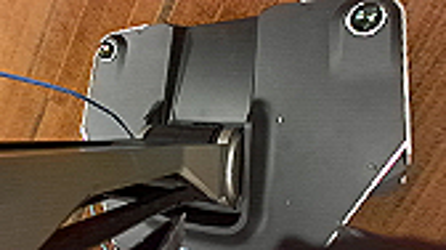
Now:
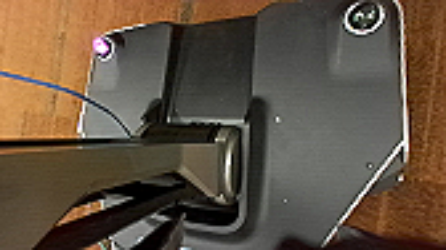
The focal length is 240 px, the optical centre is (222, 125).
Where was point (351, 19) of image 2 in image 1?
moved
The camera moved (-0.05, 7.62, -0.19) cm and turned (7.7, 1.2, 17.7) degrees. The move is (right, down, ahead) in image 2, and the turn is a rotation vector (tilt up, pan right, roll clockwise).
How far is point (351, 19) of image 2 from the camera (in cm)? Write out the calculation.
In image 1: it moved, so can't triangulate
Depth by eye: about 37.8 cm
